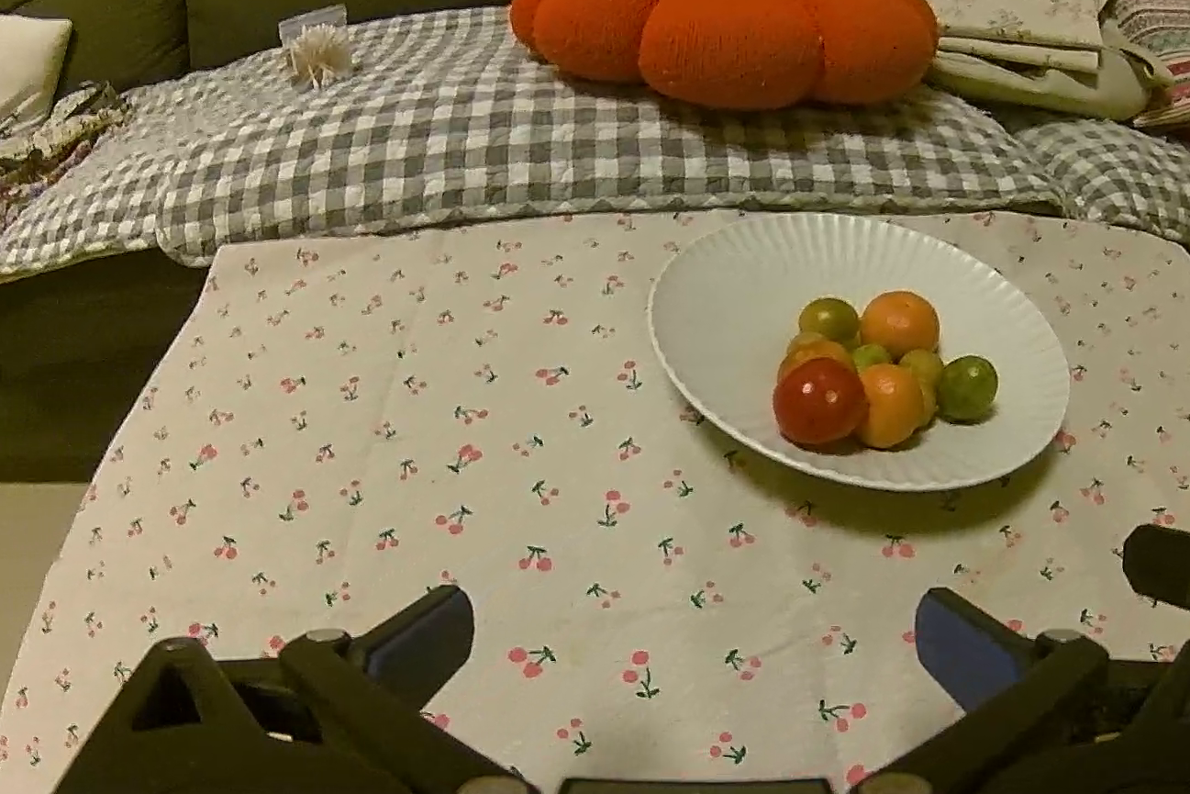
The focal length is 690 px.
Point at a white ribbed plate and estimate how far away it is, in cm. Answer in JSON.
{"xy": [726, 302], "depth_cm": 35.4}
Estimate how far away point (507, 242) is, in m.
0.435
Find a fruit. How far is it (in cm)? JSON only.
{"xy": [898, 322], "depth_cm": 33.1}
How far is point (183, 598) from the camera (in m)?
0.239
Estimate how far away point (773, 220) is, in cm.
38.8
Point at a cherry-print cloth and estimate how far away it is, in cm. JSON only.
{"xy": [369, 422], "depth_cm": 31.8}
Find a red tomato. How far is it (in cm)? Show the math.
Pixel: (822, 397)
Edges: (774, 412), (863, 390)
Apparent size = sqrt((863 - 774)^2 + (412 - 390)^2) = 92 px
Actual size: about 3.7 cm
Depth = focal length * actual size / apparent size = 690 * 3.7 / 92 = 27.8 cm
